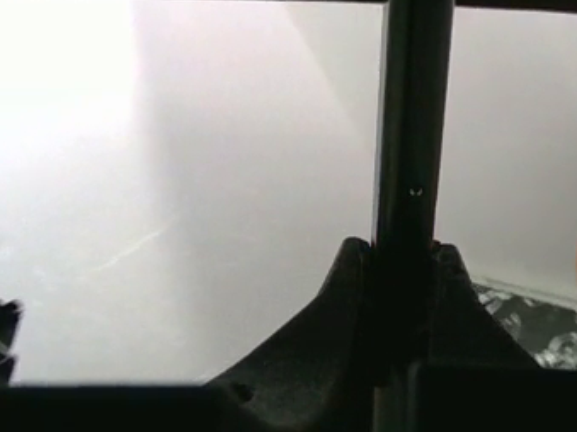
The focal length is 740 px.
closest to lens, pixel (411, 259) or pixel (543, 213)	Pixel (411, 259).
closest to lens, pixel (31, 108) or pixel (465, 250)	Pixel (31, 108).
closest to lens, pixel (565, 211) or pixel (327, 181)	Pixel (565, 211).
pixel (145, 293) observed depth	35.6 in.
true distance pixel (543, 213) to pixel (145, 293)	18.8 in.
